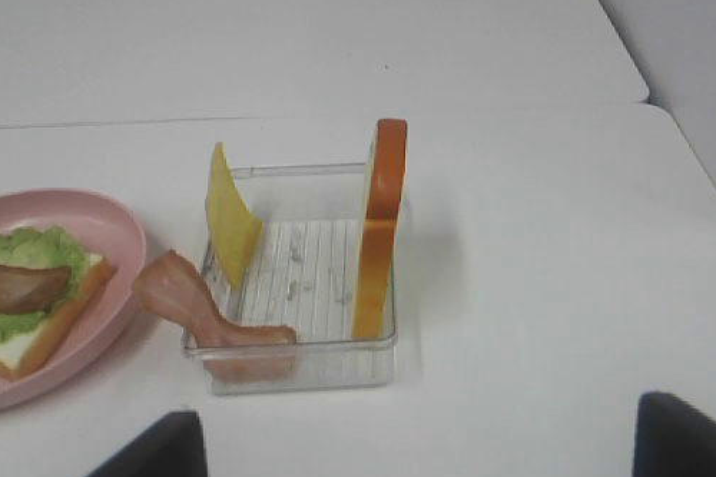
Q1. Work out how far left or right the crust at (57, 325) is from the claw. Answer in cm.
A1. It comes to 23cm to the left.

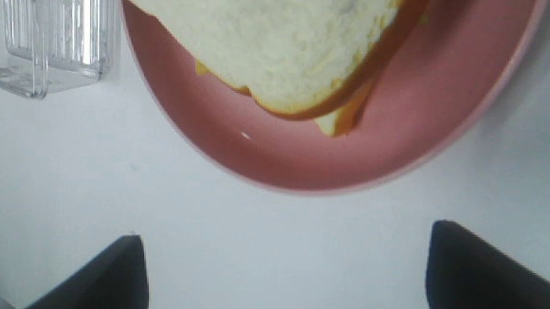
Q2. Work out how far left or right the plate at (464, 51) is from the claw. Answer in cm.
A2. It comes to 7cm to the right.

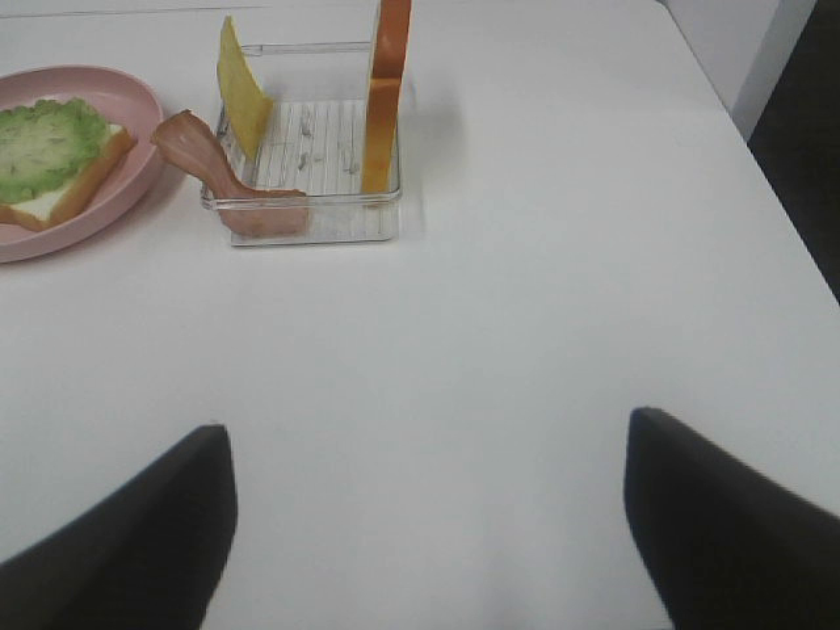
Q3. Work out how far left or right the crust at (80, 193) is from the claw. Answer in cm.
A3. It comes to 24cm to the left.

